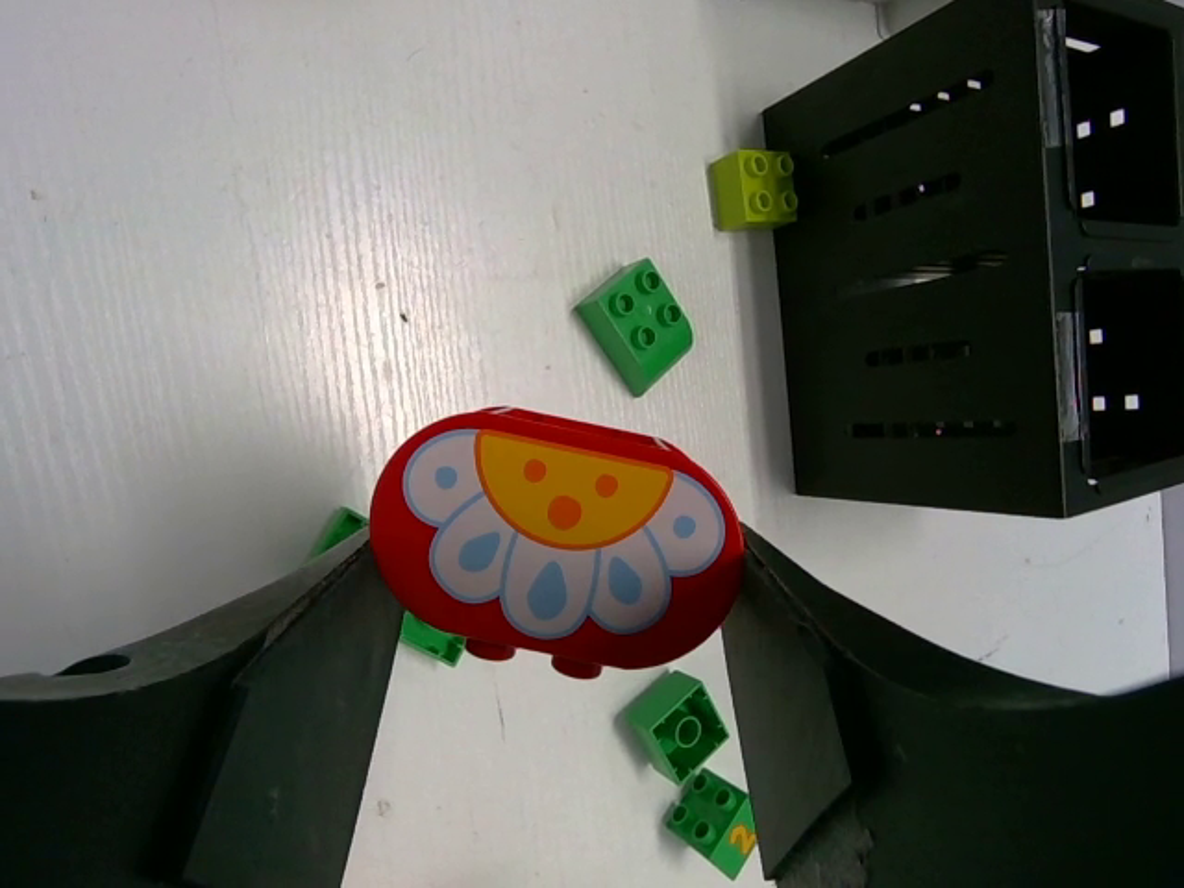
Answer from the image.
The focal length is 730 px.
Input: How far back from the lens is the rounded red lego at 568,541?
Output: 12.1 cm
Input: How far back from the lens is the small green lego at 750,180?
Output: 32.1 cm
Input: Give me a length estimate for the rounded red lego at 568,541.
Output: 6.3 cm
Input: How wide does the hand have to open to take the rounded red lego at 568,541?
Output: 3.9 cm
